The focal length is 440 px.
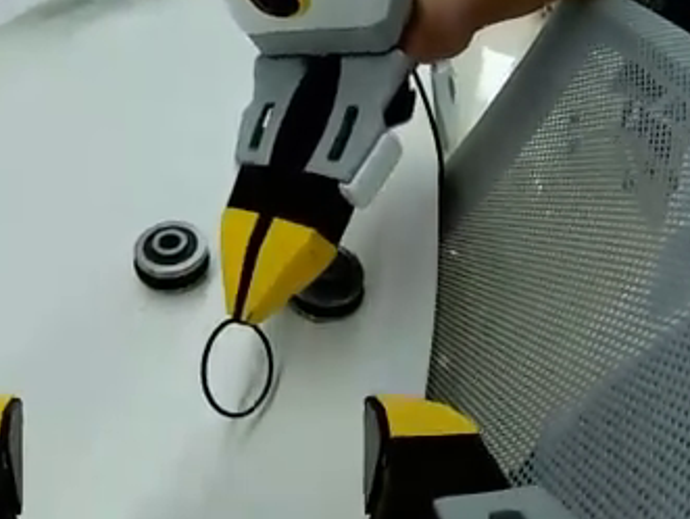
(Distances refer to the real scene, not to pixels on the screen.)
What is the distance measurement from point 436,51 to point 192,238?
169 mm

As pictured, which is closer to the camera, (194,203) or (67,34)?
(194,203)

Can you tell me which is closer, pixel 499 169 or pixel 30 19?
pixel 499 169

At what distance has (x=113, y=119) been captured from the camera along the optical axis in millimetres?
344

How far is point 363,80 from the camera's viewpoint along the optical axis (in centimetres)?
17.8

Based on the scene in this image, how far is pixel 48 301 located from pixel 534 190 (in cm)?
30.3

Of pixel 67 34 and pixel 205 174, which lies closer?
pixel 205 174

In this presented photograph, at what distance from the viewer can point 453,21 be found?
0.206 metres

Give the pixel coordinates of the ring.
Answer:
(236, 369)

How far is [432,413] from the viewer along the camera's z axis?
0.106 meters

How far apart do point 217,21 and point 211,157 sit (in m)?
0.359

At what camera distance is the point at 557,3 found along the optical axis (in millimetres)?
250

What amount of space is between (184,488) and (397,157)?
16.6cm

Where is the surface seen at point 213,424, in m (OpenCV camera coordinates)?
(-0.055, 0.077, 0.186)

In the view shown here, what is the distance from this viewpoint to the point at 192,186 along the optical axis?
294 millimetres

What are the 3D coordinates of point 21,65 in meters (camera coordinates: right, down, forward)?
(-0.419, -0.257, 0.428)

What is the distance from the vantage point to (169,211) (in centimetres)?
27.3

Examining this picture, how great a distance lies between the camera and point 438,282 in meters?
0.301
